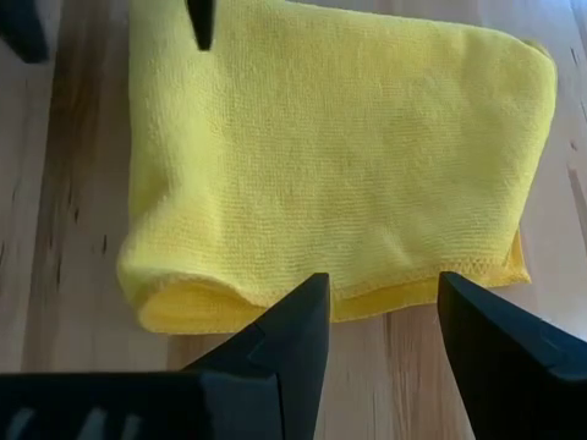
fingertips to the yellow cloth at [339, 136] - 4 in.
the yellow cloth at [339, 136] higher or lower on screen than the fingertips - Higher.
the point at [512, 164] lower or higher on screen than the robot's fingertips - Higher.
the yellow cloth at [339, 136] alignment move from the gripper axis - Left by 1 in; up by 1 in.
